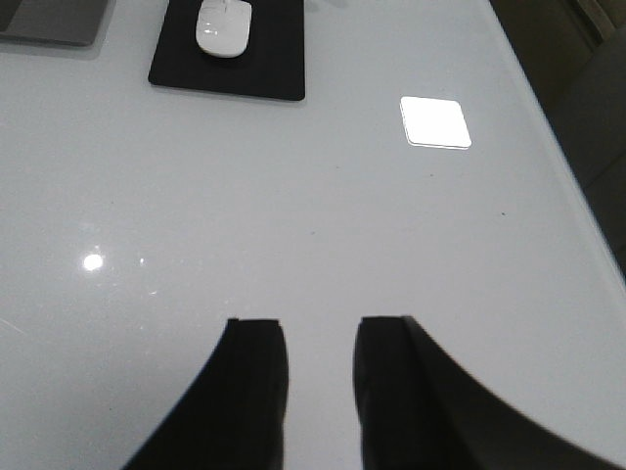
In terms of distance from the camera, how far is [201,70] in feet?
1.71

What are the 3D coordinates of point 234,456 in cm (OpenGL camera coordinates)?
(-1.1, -3.4, -7.0)

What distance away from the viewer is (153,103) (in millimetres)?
485

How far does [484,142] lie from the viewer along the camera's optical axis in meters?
0.53

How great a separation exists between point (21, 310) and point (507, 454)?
36.3 centimetres

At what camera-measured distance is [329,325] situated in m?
0.38

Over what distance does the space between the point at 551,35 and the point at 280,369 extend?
1.24 m

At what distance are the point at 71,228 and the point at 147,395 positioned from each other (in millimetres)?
151

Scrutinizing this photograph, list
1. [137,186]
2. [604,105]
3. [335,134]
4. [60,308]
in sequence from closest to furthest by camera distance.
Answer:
1. [60,308]
2. [137,186]
3. [335,134]
4. [604,105]

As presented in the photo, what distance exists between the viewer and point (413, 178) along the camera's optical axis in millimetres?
480

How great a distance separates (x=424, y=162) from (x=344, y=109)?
0.345 ft

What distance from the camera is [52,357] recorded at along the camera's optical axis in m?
0.33

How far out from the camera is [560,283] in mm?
434

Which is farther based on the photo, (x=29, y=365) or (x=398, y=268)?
(x=398, y=268)

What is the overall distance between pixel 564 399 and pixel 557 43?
96.3 centimetres

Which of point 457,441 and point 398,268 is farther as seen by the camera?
point 398,268

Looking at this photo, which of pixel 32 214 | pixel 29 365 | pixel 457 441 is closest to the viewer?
pixel 457 441

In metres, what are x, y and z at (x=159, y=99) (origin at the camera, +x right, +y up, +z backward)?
(-0.151, 0.125, -0.489)

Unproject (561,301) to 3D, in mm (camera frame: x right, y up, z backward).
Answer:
(219, -67, -423)

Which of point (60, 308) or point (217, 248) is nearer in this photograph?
point (60, 308)

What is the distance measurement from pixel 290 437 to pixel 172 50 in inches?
16.36

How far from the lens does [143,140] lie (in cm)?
45.4

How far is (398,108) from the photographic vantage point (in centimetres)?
54.0
